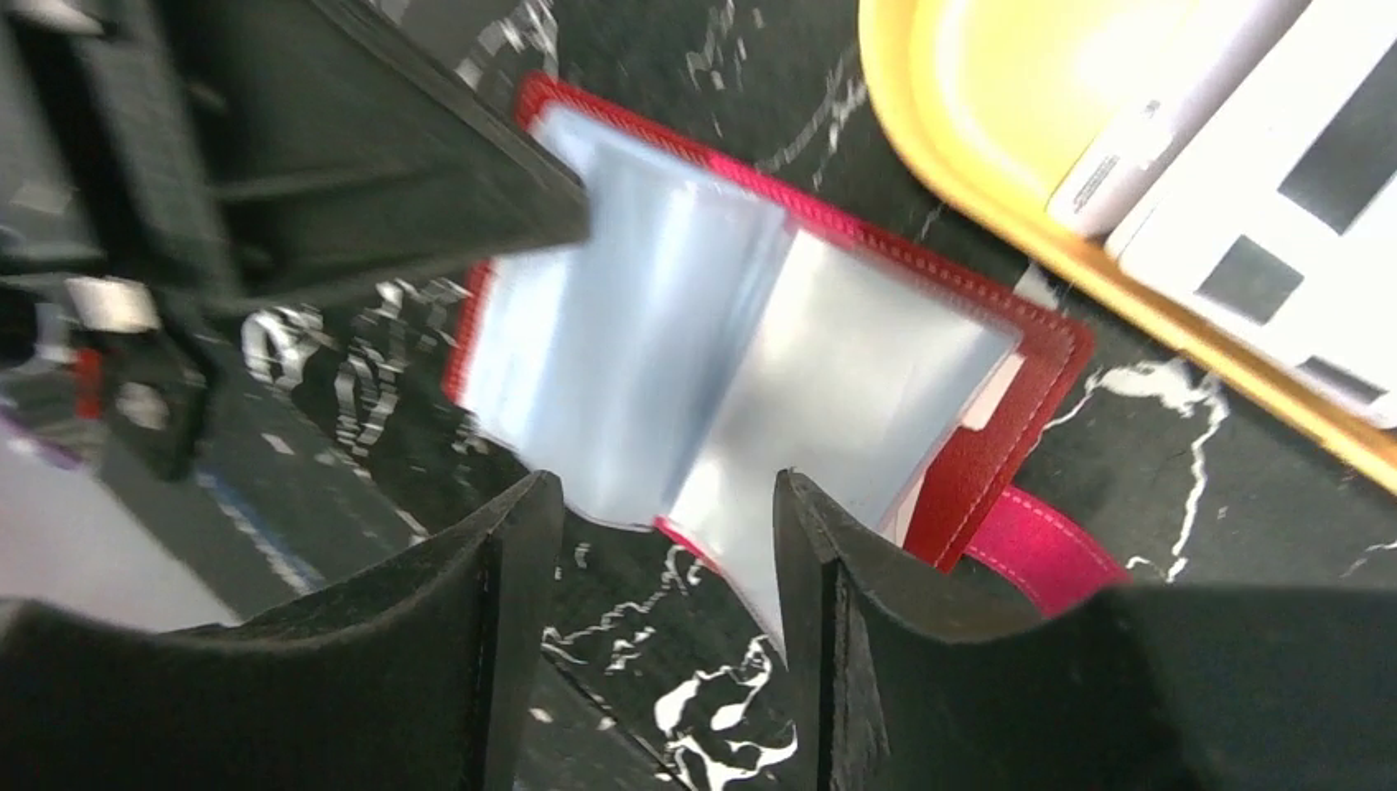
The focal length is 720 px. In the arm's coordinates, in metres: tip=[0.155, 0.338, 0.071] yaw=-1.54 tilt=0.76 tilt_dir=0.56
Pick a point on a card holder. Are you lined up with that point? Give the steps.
Card holder: pixel (740, 341)
Going straight down, the gripper lands at: (738, 436)
Gap right in the picture ≈ 0.000 m
Gap up in the picture ≈ 0.025 m
Picture right, in the arm's axes = (cos(yaw), sin(yaw)) = (cos(-1.54), sin(-1.54)) = (0.031, -1.000)
Picture up, in the arm's axes = (-sin(yaw), cos(yaw)) = (1.000, 0.031)
Move = gap right × picture right + gap up × picture up = 0.000 × (0.031, -1.000) + 0.025 × (1.000, 0.031) = (0.025, 0.001) m
Goal = tip + move = (0.155, 0.338) + (0.025, 0.001) = (0.180, 0.339) m
Distance to move = √(0.025² + 0.001²) = 0.025 m
Lined up (within 0.02 m)? 0.025 ≥ 0.02, so no
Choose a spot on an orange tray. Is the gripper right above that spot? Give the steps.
Orange tray: pixel (943, 45)
Going straight down, the gripper lands at: (738, 436)
Gap right in the picture ≈ 0.044 m
Gap up in the picture ≈ 0.091 m
Picture right, in the arm's axes = (cos(yaw), sin(yaw)) = (cos(-1.54), sin(-1.54)) = (0.031, -1.000)
Picture up, in the arm's axes = (-sin(yaw), cos(yaw)) = (1.000, 0.031)
Move = gap right × picture right + gap up × picture up = 0.044 × (0.031, -1.000) + 0.091 × (1.000, 0.031) = (0.092, -0.041) m
Goal = tip + move = (0.155, 0.338) + (0.092, -0.041) = (0.247, 0.297) m
Distance to move = √(0.092² + (-0.041)²) = 0.101 m
Lined up (within 0.02 m)? 0.101 ≥ 0.02, so no
